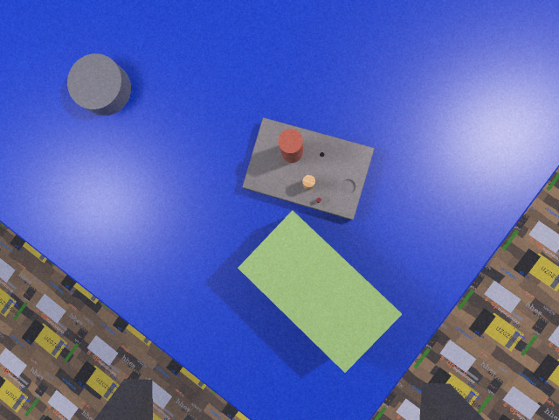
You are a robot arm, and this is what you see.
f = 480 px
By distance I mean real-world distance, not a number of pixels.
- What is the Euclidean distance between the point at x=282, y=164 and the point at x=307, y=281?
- roughly 11.0 centimeters
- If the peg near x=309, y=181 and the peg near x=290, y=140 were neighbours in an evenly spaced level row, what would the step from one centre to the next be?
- roughly 3.2 centimeters
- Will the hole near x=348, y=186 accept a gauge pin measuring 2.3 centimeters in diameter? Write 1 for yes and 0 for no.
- 0
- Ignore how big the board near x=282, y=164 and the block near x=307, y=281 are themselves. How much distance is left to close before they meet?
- roughly 0.8 centimeters
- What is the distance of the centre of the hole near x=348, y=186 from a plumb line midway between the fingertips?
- roughly 9.9 centimeters
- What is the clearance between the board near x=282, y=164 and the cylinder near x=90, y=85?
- roughly 13.2 centimeters
